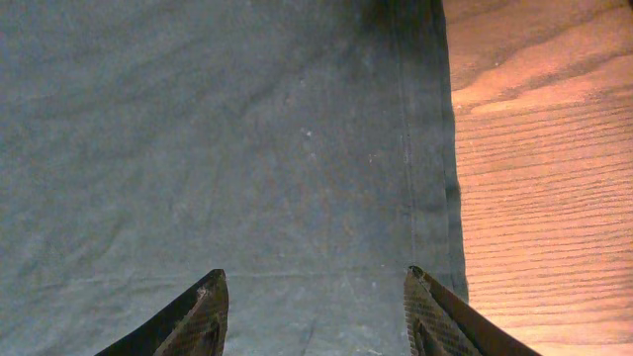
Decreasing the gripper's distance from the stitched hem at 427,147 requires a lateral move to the right.
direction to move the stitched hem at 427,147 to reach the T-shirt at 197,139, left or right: left
